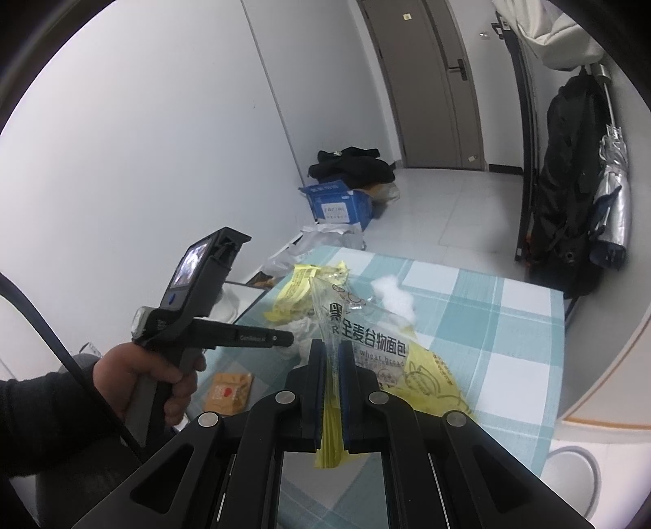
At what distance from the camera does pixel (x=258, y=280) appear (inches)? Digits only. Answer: 46.6
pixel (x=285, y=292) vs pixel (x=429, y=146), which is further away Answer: pixel (x=429, y=146)
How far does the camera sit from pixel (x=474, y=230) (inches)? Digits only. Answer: 45.0
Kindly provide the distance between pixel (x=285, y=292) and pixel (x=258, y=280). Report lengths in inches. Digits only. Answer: 33.1
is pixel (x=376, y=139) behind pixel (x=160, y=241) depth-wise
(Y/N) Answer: Y
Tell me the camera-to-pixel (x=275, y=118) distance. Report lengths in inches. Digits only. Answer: 43.0
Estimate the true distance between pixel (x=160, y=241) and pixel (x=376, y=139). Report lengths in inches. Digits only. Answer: 76.0
